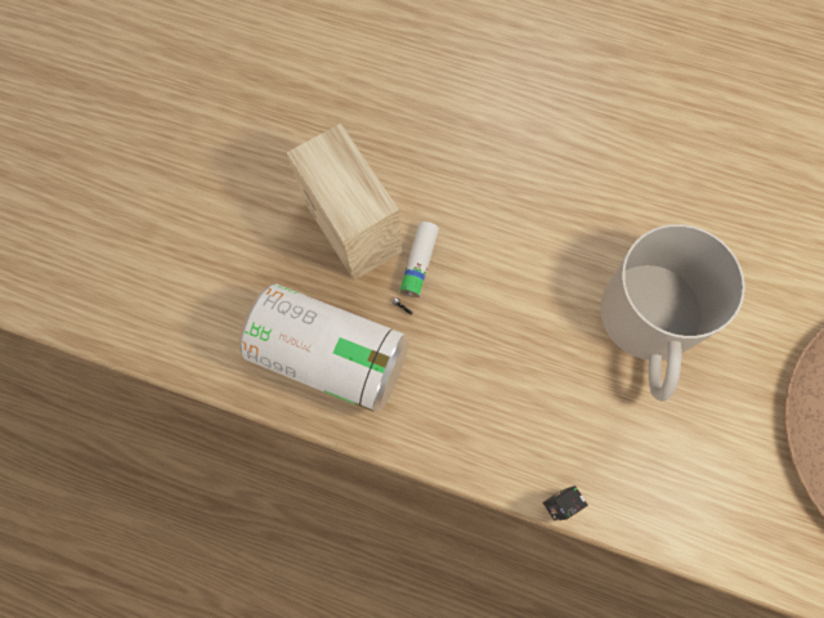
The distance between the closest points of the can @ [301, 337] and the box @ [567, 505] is 14.5 centimeters.
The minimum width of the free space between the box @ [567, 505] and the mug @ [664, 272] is 9.5 centimeters.
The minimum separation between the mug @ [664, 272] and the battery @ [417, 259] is 15.1 centimeters.
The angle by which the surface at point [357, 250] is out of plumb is 0 deg.
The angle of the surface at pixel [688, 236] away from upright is 1 deg.
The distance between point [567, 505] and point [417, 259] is 23.3 centimeters.
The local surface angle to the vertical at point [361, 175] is 90 deg.
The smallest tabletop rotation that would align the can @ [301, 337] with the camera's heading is 65 deg.
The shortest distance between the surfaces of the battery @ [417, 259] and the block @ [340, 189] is 0.8 centimeters.
